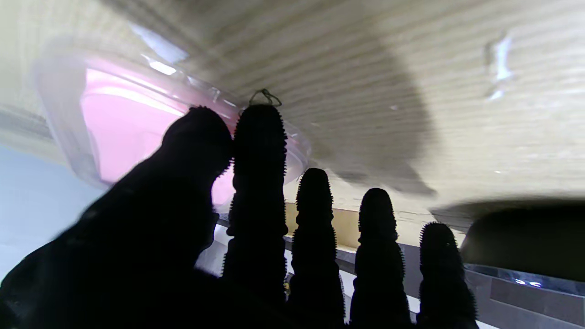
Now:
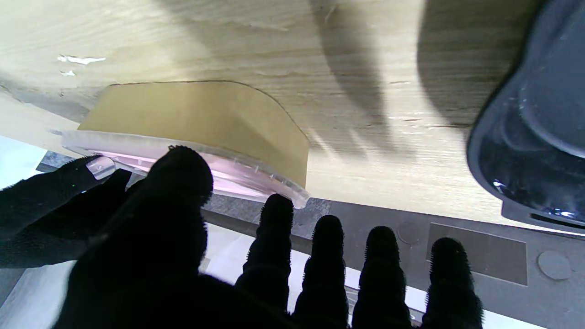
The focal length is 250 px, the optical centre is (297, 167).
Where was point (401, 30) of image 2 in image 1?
[410, 221]
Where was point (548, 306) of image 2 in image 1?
out of view
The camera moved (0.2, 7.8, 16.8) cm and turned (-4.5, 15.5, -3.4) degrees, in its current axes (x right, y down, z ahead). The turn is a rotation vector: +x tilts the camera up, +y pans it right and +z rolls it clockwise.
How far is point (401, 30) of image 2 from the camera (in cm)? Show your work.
In image 1: (410, 221)
Lens distortion: small
Corrected for the turn = (410, 221) rotated by (4.5, -15.5, 3.4) degrees = (332, 201)
Parallax in y = 201 − 30 = 171 px
Pixels from centre = 201 − 167 = 34 px
Depth = (focal length × move down − pixels from centre × move ahead) / parallax = (250 × 7.8 − 34 × 16.8) / 171 = (1950 − 571.2) / 171 = 1378.8 / 171 = 8.1 cm
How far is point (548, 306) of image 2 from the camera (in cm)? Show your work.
In image 1: out of view, so can't triangulate
Depth by eye ≈ 29.6 cm
